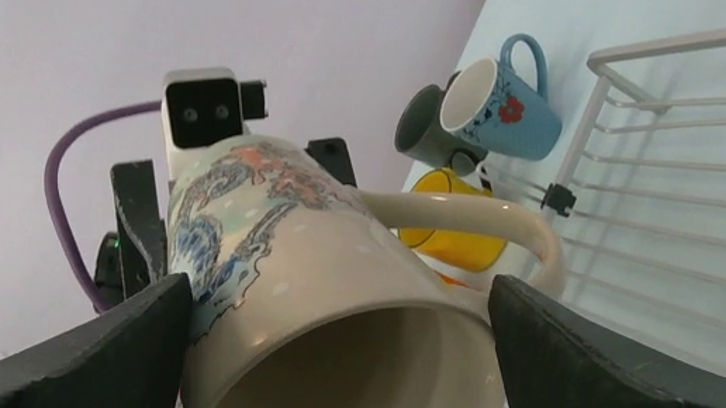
Operator: where is the blue cup relative to the camera? answer as x, y, z in cm, using x right, y down, z forward.
Robot: [13.4, -10.4, 50.8]
